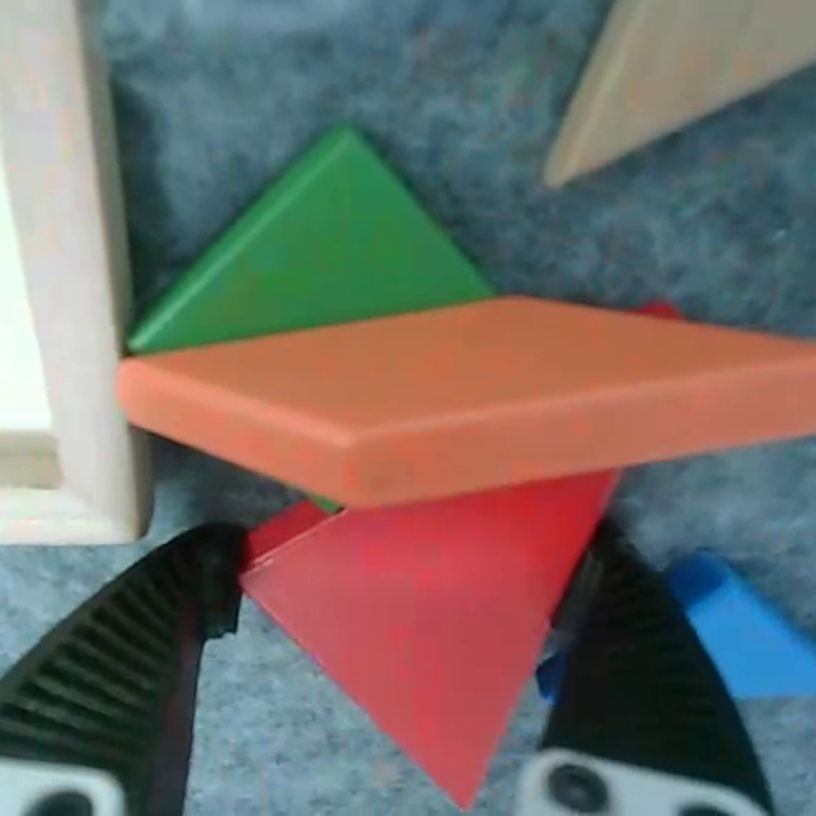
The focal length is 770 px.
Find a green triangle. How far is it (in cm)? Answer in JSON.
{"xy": [317, 238], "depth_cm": 8.5}
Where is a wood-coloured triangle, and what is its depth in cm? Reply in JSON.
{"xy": [682, 58], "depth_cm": 7.6}
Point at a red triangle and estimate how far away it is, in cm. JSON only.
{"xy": [427, 631], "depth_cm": 11.1}
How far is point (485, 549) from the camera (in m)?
0.106
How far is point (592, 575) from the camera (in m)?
0.105
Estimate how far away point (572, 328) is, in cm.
8.0
